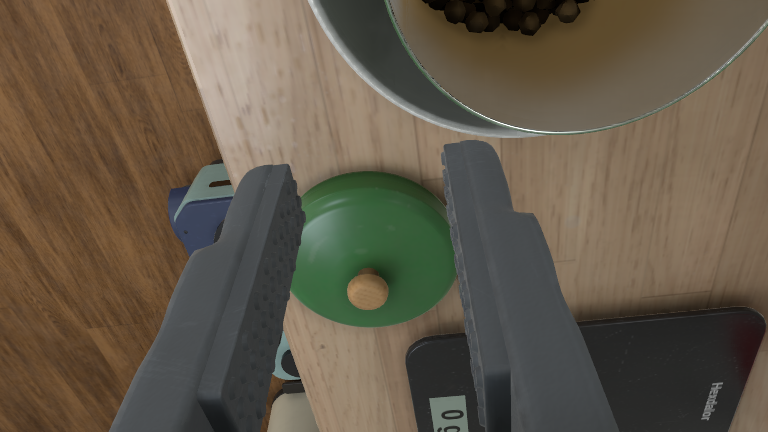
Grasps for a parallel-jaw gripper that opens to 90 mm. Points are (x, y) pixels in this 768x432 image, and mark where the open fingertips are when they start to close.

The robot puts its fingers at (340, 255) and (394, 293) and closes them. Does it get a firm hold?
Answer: Yes

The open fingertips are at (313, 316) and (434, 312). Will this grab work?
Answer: No

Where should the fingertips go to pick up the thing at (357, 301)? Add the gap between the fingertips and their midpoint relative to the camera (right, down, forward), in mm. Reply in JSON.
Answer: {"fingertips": [[327, 274], [408, 275]], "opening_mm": 43, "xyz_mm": [-8, 31, 291]}

